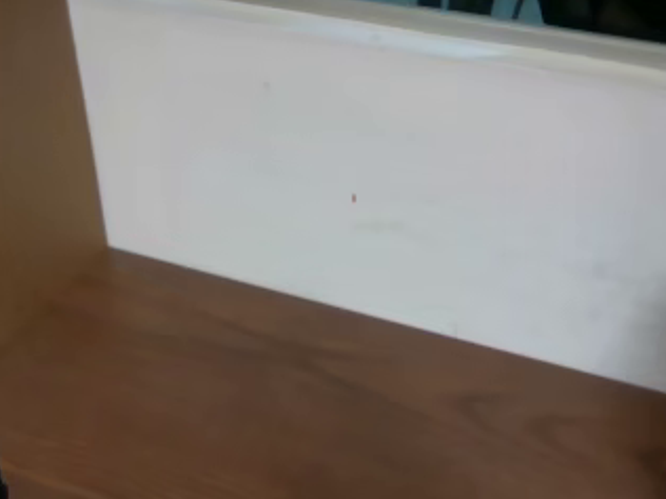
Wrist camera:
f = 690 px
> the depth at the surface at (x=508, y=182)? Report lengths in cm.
Approximately 70.7 centimeters.
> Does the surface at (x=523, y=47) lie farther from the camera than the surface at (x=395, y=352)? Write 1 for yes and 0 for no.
0
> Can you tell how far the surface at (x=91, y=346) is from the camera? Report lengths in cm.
Approximately 80.7 centimeters.
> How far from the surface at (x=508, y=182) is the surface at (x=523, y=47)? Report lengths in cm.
Approximately 13.9 centimeters.
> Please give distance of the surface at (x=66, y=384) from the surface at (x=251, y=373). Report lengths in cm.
Approximately 20.5 centimeters.
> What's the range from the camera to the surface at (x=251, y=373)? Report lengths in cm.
Approximately 78.4 centimeters.
